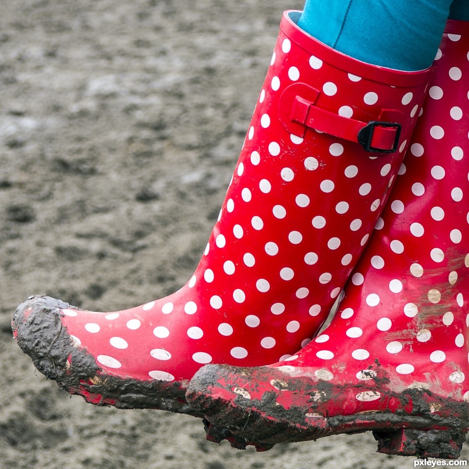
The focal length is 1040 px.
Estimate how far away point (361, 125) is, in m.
0.905
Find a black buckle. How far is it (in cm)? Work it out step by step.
Position in the image: (368, 136)
Edges: (357, 138), (400, 133)
Size in the image = sqrt((400 - 357)^2 + (138 - 133)^2) = 43 px
Physical size ≈ 3.8 cm
Depth = focal length * physical size / size in the image = 1040 * 3.8 / 43 = 91.9 cm
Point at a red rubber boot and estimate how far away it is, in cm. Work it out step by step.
Position in the image: (251, 236)
Edges: (95, 401), (423, 71)
Size in the image = sqrt((423 - 95)^2 + (401 - 71)^2) = 465 px
Physical size ≈ 43.5 cm
Depth = focal length * physical size / size in the image = 1040 * 43.5 / 465 = 97.3 cm
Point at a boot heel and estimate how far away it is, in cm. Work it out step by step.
Position in the image: (421, 443)
Edges: (375, 439), (461, 444)
Size in the image = sqrt((461 - 375)^2 + (444 - 439)^2) = 86 px
Physical size ≈ 8.1 cm
Depth = focal length * physical size / size in the image = 1040 * 8.1 / 86 = 98.0 cm
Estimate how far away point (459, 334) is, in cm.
99.1
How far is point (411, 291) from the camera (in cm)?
98.2
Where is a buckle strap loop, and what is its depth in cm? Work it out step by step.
Position in the image: (335, 123)
Edges: (278, 102), (398, 140)
Size in the image = sqrt((398 - 278)^2 + (140 - 102)^2) = 126 px
Physical size ≈ 11.0 cm
Depth = focal length * physical size / size in the image = 1040 * 11.0 / 126 = 90.8 cm
